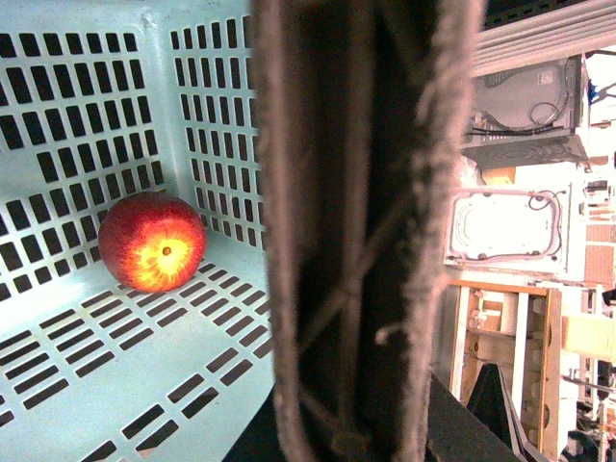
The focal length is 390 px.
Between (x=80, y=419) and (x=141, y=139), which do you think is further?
(x=141, y=139)

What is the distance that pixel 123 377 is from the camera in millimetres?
237

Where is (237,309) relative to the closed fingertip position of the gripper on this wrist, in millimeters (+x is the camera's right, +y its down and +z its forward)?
(-62, 35, 191)

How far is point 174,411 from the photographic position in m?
0.221

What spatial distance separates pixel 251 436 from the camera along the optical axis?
0.071 meters

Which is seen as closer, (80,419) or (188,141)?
(80,419)

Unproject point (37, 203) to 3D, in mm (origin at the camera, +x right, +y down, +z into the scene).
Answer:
(-186, -22, 262)

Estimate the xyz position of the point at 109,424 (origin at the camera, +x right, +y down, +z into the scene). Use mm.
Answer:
(-110, 105, 211)

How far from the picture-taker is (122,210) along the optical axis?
0.273 meters

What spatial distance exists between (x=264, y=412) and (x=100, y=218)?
0.269 metres

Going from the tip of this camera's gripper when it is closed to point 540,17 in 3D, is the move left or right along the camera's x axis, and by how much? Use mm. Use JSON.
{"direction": "right", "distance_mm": 406}

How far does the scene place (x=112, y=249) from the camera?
0.879ft

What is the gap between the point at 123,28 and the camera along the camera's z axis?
0.268 meters

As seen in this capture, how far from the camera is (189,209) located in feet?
0.977

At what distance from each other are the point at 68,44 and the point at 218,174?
12.9 cm

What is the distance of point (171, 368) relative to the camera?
0.804ft

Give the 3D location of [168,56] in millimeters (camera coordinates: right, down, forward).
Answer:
(-104, -135, 287)

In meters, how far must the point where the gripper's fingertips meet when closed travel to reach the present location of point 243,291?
0.216

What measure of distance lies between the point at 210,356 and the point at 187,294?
68 millimetres

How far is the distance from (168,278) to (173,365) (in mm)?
66

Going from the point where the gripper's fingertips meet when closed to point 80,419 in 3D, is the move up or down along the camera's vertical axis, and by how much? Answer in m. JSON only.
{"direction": "down", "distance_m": 0.081}

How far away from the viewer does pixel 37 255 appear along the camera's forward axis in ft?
0.892

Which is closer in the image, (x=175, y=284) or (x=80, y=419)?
(x=80, y=419)

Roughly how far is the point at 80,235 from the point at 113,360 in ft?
0.335

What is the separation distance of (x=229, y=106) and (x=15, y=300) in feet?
0.677
